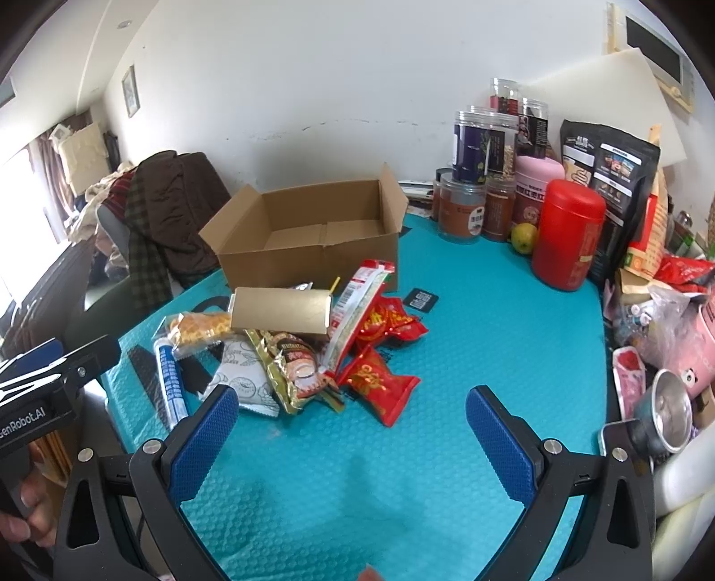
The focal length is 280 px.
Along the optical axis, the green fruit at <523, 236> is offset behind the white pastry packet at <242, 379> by 17 centimetres.
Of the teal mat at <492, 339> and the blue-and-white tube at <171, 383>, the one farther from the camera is the teal mat.
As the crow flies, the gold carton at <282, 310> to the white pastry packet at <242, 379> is 8 centimetres.
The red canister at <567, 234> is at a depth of 29 centimetres.
